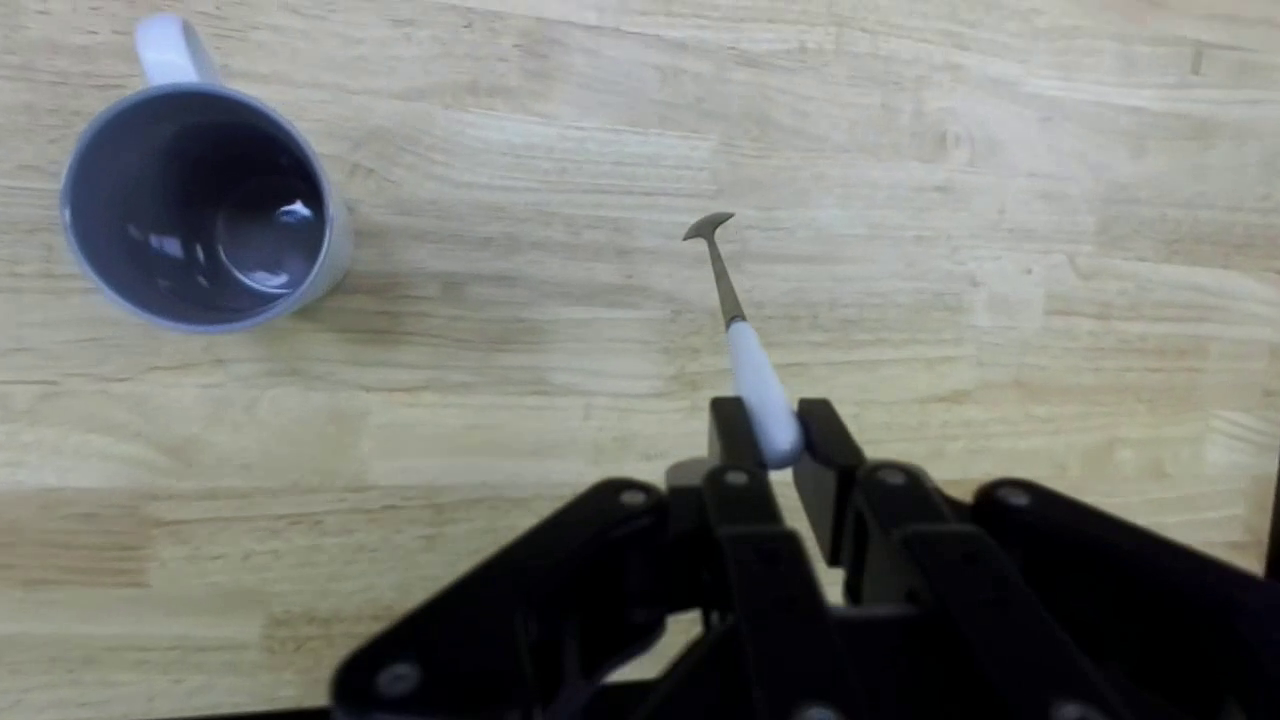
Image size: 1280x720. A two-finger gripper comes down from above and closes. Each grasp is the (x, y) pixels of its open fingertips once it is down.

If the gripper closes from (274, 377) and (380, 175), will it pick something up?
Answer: No

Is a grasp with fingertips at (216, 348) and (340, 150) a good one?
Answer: Yes

